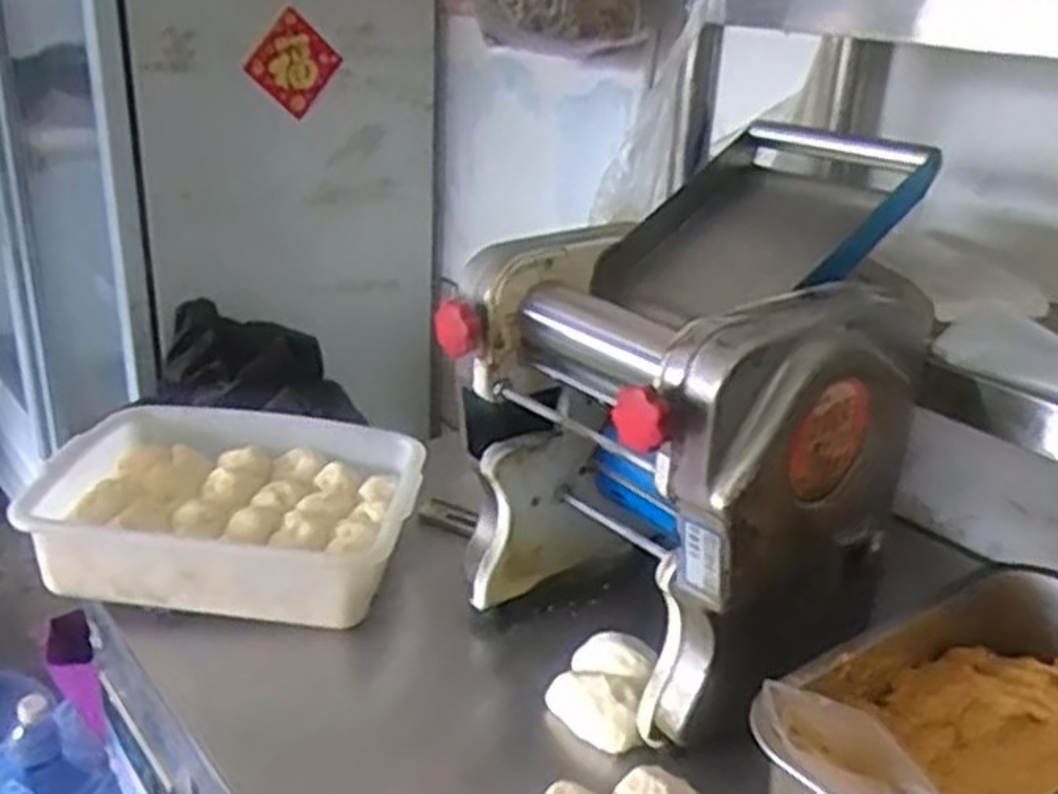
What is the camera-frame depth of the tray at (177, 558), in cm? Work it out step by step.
Edges: (12, 499), (395, 546)
Physical size across the view ≈ 38.8 cm
Apparent size = √((395 − 12)² + (546 − 499)²) = 386 px
Focal length ≈ 1010 px
Distance = focal length × physical size ÷ apparent size = 1010 × 38.8 ÷ 386 = 101.5 cm
